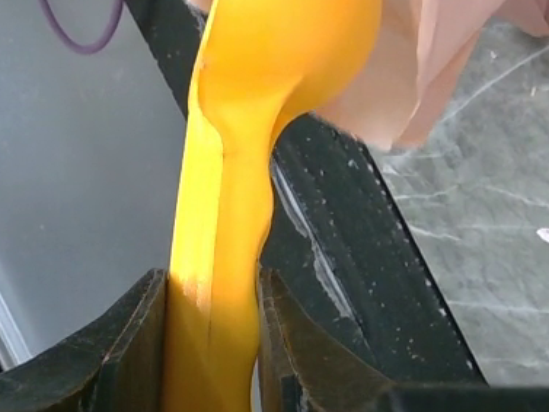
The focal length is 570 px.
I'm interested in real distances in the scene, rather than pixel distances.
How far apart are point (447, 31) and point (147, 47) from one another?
0.32 metres

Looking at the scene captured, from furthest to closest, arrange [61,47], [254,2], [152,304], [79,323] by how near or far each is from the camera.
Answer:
1. [79,323]
2. [61,47]
3. [254,2]
4. [152,304]

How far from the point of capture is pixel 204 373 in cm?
12.3

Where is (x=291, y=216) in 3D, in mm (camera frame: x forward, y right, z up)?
(408, 12, -7)

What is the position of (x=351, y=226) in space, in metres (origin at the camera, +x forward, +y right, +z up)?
(0.392, 0.051, -0.014)

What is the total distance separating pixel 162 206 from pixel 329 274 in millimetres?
158

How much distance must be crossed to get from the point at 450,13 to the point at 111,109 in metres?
0.36

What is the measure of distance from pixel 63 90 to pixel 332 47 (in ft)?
1.38

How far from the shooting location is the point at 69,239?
0.56 meters

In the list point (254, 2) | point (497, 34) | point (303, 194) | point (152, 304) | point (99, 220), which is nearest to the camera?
point (152, 304)

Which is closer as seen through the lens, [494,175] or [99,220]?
[494,175]

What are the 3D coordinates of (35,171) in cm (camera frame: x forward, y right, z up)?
(55.8, -24.0, 3.5)

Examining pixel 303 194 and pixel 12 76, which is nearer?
pixel 303 194

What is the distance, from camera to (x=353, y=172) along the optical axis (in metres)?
0.38

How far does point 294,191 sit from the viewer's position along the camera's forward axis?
40.7 centimetres

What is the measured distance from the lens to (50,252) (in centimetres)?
58.4

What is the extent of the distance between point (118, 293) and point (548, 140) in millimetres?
389

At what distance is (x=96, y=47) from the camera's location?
0.46 m

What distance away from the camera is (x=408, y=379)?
1.315 feet

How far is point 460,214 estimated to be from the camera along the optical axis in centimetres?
35.3

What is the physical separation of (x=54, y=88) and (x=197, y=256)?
1.433ft

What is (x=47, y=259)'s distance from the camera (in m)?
0.59

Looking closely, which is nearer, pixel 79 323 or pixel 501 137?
pixel 501 137
